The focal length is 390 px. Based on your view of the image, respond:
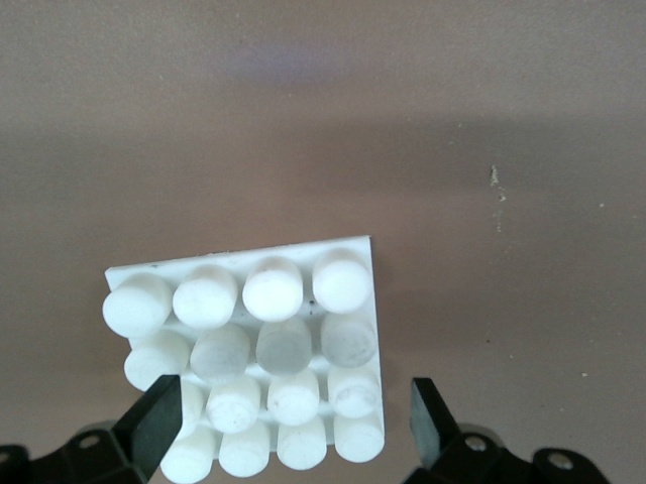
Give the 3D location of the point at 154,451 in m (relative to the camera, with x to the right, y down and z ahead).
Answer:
(-0.056, 0.068, 0.127)

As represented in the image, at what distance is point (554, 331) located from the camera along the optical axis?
216 millimetres

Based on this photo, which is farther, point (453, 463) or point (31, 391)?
point (31, 391)

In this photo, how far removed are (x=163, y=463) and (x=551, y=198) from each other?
0.798ft

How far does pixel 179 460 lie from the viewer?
0.210 meters

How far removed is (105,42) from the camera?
0.155m

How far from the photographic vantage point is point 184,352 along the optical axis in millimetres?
199

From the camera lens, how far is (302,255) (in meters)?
0.189

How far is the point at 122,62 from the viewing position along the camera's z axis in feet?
0.517

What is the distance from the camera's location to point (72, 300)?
0.194m

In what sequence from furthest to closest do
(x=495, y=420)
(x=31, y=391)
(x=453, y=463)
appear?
(x=495, y=420)
(x=31, y=391)
(x=453, y=463)

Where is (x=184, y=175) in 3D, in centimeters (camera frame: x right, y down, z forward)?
(-6.4, -3.0, 17.5)

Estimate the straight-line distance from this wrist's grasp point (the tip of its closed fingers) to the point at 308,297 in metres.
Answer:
0.048

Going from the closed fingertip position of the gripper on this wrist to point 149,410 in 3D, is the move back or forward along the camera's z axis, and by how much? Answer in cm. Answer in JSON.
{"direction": "back", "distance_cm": 4.1}

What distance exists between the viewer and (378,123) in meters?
0.172

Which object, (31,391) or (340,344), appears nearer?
(340,344)

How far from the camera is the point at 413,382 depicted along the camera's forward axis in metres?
0.140

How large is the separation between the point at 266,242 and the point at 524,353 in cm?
15.7

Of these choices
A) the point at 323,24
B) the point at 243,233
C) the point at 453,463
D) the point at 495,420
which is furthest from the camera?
the point at 495,420

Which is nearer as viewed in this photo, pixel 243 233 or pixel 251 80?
pixel 251 80

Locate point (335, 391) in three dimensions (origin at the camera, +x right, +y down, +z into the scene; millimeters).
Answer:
(5, 76, 200)

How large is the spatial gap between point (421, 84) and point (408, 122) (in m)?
0.017

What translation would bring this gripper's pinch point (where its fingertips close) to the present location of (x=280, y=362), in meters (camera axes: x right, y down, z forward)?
(-0.011, -0.001, 0.027)

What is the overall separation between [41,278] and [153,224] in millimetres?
64

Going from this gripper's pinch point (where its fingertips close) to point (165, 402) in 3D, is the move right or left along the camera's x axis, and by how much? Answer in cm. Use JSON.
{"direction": "left", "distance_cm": 4.5}

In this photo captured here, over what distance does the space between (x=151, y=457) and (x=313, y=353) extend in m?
0.099

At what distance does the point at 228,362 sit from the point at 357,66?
14.9 cm
